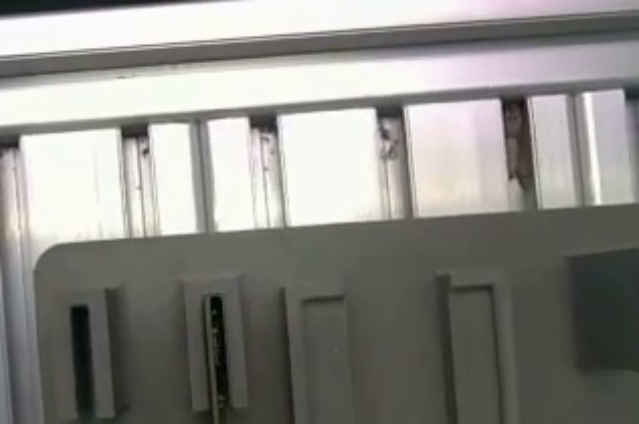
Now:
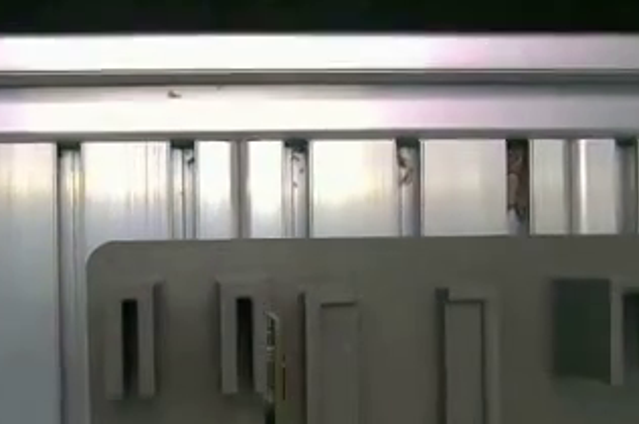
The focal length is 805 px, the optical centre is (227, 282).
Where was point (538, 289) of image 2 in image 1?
[554, 270]
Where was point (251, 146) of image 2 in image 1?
[212, 127]
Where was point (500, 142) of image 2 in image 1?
[494, 103]
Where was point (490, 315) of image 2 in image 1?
[501, 303]
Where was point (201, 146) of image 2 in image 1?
[155, 131]
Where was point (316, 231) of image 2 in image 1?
[293, 219]
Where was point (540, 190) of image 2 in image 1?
[545, 160]
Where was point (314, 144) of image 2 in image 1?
[283, 120]
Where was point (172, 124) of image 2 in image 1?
[122, 108]
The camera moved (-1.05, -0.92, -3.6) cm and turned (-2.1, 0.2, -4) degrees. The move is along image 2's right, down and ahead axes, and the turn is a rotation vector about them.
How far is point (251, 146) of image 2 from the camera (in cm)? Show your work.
In image 1: (212, 127)
Lens distortion: small
With the camera's turn undone = (212, 127) rotated by (2.1, -0.2, 4) degrees = (221, 95)
Disparity in y = 95 - 146 = -51 px
Pixels from centre = 95 - 282 = -187 px
Depth = (focal length × move down - pixels from centre × move ahead) / disparity = (805 × (-0.92) - (-187) × (-3.6)) / (-51) = (-740.6 - 673.2) / (-51) = -1413.8 / (-51) = 27.7 cm
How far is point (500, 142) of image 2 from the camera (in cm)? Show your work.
In image 1: (494, 103)
Lens distortion: small
With the camera's turn undone = (494, 103) rotated by (2.1, -0.2, 4) degrees = (506, 91)
Disparity in y = 91 - 142 = -51 px
Pixels from centre = 91 - 282 = -191 px
Depth = (focal length × move down - pixels from centre × move ahead) / disparity = (805 × (-0.92) - (-191) × (-3.6)) / (-51) = (-740.6 - 687.6) / (-51) = -1428.2 / (-51) = 28.0 cm
